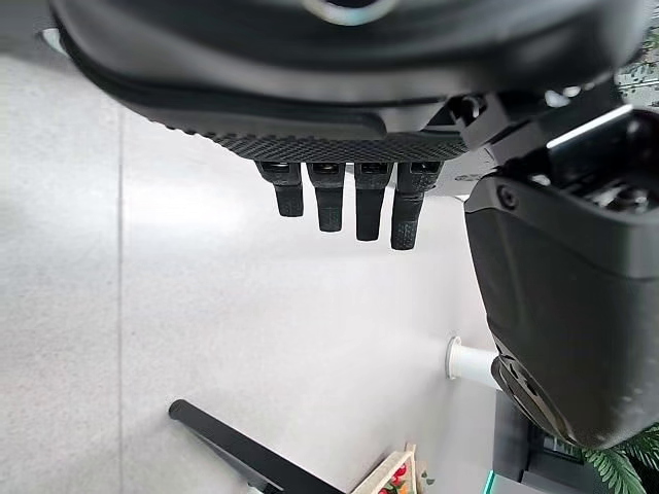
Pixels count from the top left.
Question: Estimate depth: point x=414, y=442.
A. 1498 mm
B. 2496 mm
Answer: A. 1498 mm

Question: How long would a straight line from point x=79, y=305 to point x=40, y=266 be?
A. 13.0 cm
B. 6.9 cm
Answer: B. 6.9 cm

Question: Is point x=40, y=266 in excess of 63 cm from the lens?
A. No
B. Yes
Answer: A. No

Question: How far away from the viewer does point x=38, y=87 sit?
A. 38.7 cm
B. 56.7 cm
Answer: A. 38.7 cm

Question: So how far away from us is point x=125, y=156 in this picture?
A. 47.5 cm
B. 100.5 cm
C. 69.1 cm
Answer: A. 47.5 cm

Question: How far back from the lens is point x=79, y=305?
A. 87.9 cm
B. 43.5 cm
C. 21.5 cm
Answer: B. 43.5 cm

